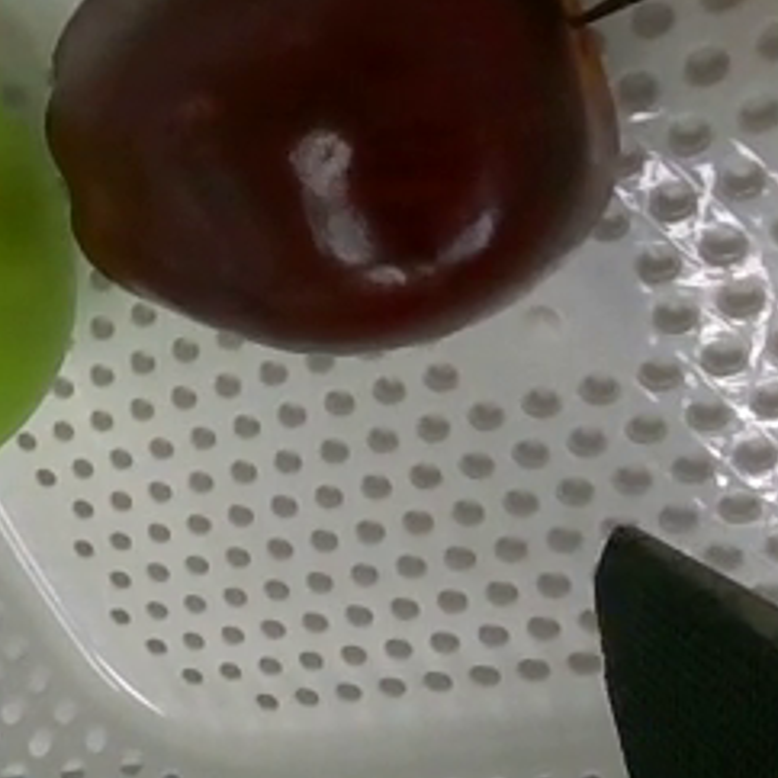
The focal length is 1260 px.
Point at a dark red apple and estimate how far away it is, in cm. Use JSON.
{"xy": [339, 81], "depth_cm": 16.6}
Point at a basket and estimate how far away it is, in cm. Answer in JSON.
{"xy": [307, 628], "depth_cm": 30.2}
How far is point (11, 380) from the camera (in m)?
0.234
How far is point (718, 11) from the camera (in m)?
0.204
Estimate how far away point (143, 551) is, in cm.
31.1
